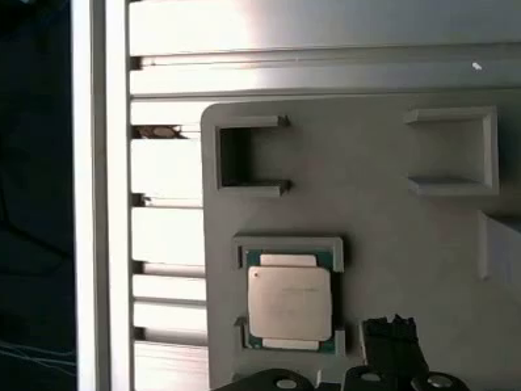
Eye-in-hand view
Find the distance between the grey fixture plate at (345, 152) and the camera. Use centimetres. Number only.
26.9

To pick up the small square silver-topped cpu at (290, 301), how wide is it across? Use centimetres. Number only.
4.2

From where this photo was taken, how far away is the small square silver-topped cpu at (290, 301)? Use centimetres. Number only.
26.3

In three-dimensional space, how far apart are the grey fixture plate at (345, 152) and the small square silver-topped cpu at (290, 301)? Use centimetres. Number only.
8.1

